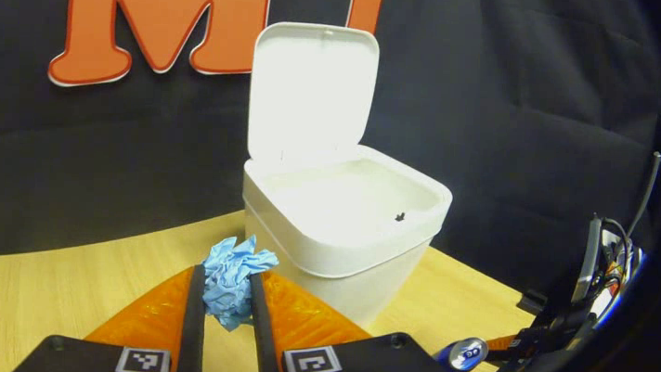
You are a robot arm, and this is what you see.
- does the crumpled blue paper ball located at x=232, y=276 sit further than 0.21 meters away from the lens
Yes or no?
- no
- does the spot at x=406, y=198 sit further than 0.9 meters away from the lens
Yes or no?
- no
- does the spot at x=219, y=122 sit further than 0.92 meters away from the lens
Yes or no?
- no
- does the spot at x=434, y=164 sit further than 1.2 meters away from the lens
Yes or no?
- no
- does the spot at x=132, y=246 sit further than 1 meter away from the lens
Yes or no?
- no
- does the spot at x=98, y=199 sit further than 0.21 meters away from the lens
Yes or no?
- yes
